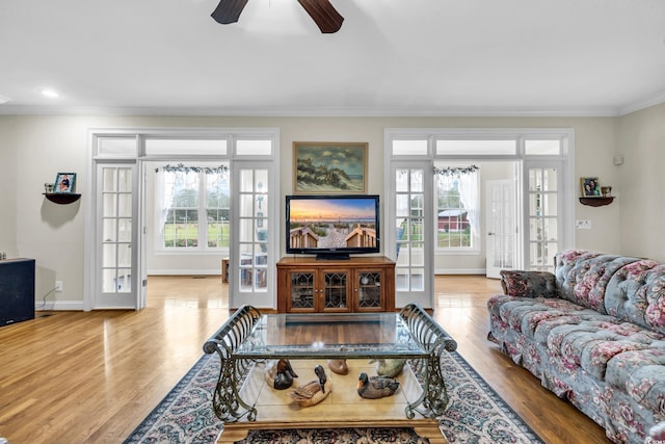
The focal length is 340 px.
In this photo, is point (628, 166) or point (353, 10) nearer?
point (353, 10)

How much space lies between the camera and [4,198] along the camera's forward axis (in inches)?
167

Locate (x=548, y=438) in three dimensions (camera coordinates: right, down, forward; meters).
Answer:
(1.14, 1.14, 1.80)

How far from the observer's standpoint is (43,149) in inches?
168

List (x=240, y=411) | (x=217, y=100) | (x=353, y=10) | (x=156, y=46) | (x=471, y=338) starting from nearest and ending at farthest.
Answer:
(x=240, y=411)
(x=353, y=10)
(x=156, y=46)
(x=471, y=338)
(x=217, y=100)

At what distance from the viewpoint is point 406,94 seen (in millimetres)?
3854

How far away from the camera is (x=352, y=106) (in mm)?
4262

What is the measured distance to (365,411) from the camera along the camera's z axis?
1.76 m

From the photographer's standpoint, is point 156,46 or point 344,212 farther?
point 344,212

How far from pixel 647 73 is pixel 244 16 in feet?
12.5

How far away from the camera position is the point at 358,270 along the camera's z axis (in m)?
3.91

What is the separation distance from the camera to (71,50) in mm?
2871

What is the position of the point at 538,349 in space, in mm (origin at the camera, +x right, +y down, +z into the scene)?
(1436, 890, 2375)

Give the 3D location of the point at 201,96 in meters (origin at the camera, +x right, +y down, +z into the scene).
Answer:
(-1.49, -1.43, 3.87)

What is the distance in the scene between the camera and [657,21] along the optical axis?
246 cm

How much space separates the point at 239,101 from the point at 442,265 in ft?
16.6

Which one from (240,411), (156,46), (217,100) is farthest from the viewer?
(217,100)

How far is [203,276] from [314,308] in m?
3.98

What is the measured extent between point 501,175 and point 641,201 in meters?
2.91

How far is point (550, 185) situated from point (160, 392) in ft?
15.8

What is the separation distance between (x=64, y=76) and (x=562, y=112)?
5.66 meters

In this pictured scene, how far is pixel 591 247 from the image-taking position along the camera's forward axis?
4.33 meters

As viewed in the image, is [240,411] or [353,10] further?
[353,10]
